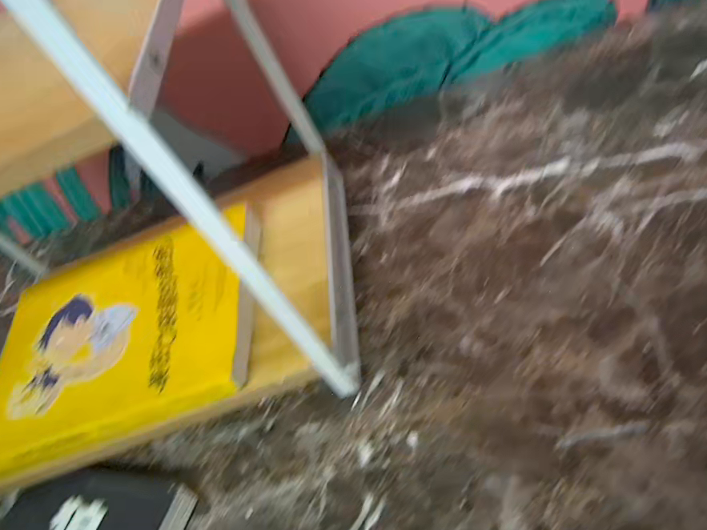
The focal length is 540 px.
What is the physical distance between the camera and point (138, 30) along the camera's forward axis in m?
0.249

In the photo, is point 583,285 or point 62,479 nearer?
point 583,285

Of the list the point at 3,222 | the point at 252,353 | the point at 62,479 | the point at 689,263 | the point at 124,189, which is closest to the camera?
the point at 689,263

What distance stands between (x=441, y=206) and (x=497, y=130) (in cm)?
8.3

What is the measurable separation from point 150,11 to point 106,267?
9.49 inches

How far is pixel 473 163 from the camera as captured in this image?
1.401ft

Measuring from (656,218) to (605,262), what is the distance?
0.143ft

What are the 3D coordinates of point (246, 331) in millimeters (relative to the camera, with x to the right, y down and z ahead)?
(-65, 41, 356)

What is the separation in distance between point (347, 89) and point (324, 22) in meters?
0.061

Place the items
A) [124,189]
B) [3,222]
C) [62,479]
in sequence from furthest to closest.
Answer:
1. [3,222]
2. [124,189]
3. [62,479]

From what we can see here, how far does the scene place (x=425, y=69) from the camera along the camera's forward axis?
51.7 cm

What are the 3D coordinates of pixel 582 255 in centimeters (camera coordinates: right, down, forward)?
(14.9, -0.5, 33.1)

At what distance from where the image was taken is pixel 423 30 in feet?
1.618

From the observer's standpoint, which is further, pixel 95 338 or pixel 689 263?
pixel 95 338

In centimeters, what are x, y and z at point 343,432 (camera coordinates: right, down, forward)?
(-0.4, 9.9, 33.4)

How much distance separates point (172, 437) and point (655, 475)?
314 millimetres

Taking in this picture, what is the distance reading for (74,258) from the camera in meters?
0.613

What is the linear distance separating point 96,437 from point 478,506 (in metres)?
0.250

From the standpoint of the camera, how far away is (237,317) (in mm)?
357

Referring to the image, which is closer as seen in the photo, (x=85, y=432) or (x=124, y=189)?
(x=85, y=432)

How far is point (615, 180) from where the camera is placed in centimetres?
35.5

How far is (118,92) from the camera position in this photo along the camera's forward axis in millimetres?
203

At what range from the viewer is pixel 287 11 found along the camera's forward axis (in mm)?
493
